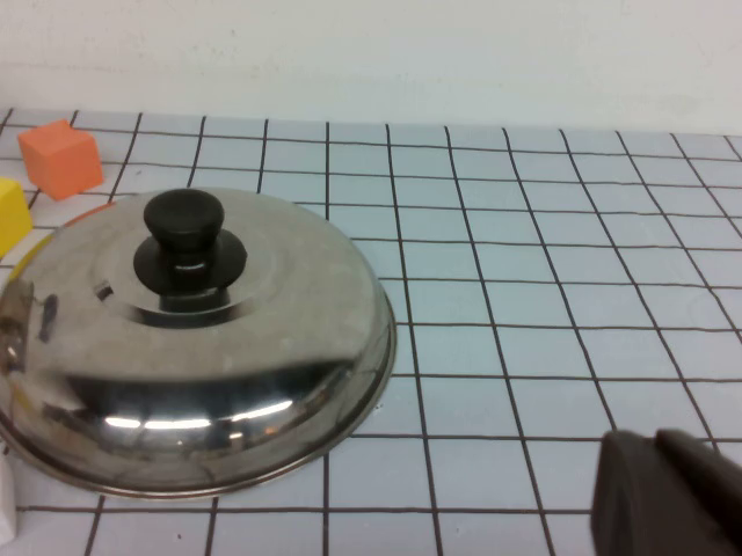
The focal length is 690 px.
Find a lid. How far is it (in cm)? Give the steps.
Pixel: (187, 336)
Opposite edges: (198, 189), (198, 495)
Span in the image = 495 - 189 = 306 px
True span ~ 14.6 cm
Distance = focal length * true span / span in the image = 690 * 14.6 / 306 = 32.9 cm
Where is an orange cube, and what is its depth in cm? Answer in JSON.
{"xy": [60, 160], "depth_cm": 45.8}
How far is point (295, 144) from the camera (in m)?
0.546
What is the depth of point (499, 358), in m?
0.396
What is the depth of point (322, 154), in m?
0.539
